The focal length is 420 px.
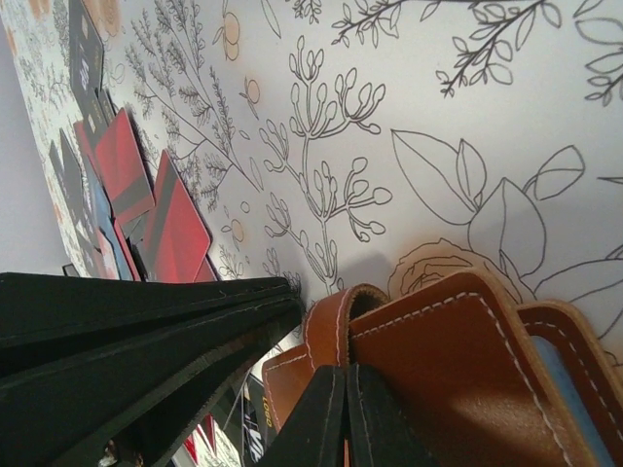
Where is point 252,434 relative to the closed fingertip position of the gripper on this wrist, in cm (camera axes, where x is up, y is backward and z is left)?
(-6.5, -11.3, 3.8)

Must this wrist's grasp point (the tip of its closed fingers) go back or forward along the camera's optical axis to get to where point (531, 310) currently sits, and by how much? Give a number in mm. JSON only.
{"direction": "back", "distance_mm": 23}

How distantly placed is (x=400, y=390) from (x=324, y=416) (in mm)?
22

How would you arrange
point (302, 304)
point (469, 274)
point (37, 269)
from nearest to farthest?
point (469, 274) < point (302, 304) < point (37, 269)

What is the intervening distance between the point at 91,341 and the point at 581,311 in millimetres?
106

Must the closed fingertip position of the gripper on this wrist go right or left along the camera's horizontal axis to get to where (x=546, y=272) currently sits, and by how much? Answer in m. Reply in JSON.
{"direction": "right", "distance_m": 0.032}

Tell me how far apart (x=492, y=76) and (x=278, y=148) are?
7.0 cm

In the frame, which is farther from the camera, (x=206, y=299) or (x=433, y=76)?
(x=206, y=299)

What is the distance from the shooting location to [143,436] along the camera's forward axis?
13.0 centimetres

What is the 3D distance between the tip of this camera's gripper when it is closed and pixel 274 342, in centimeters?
4.6

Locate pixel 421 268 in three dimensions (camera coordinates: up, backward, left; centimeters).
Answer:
(-0.8, -9.3, -2.5)

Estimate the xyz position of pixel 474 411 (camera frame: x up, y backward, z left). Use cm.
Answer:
(-3.1, -6.9, -2.8)

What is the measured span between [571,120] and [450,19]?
0.093 feet

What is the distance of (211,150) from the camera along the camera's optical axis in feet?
0.53

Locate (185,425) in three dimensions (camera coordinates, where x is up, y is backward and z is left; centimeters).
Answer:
(-6.0, -13.2, 3.9)

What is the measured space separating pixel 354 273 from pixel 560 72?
6.9 cm

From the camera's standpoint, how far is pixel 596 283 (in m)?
0.06

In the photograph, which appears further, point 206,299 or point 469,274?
point 206,299

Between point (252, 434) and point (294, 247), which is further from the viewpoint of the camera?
point (252, 434)

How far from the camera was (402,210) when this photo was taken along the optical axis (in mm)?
93

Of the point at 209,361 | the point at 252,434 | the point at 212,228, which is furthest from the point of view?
the point at 252,434

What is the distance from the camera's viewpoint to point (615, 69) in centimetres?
5.5

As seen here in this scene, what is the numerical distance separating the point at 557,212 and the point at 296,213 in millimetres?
77

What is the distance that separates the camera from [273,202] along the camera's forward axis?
0.451 feet

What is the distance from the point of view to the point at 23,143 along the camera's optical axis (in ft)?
1.88

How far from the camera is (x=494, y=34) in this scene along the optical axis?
67 mm

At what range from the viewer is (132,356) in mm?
104
